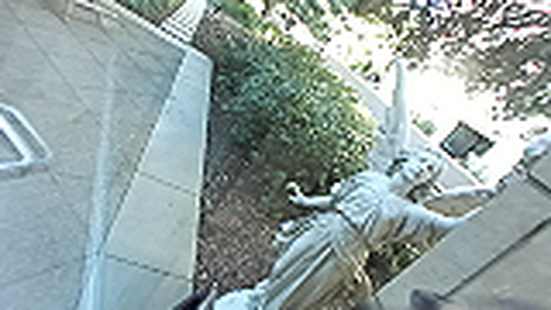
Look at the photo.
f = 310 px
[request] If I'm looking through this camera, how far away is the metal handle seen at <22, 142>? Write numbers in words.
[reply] One hundred fifty-one centimetres.
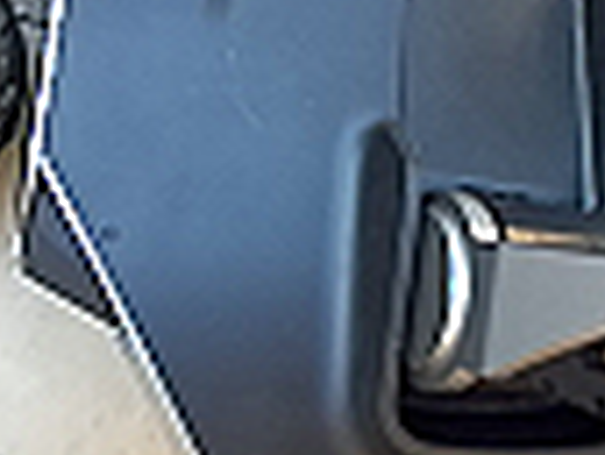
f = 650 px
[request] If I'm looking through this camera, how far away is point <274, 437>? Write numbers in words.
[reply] Forty centimetres.
